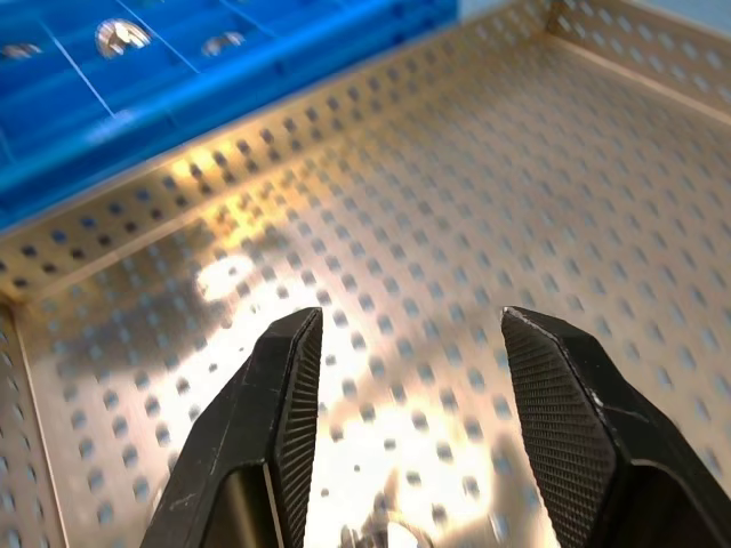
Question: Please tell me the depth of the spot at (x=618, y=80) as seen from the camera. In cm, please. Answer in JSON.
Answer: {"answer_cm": 29.8}

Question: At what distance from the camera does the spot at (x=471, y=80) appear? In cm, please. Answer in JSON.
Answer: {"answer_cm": 30.6}

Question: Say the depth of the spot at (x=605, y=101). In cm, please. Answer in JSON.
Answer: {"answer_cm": 28.8}

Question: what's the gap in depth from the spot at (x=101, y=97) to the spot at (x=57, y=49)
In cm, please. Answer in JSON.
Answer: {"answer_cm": 4.8}

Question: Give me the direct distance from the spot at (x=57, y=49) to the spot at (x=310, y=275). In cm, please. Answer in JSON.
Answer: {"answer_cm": 29.5}

